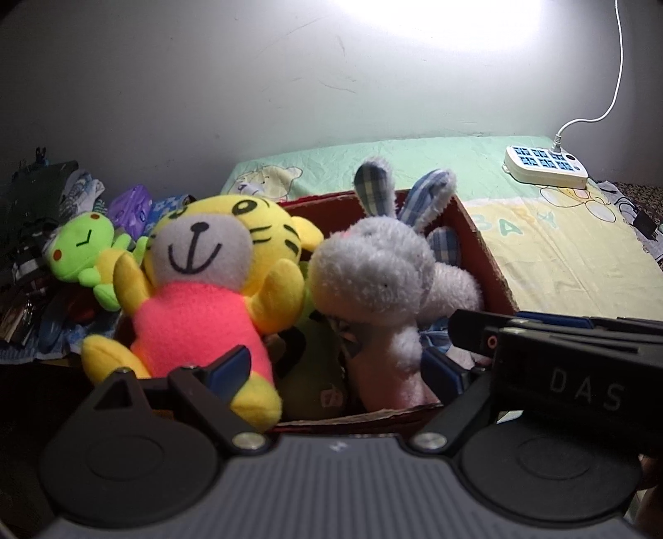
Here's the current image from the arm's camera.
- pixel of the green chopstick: No green chopstick visible.
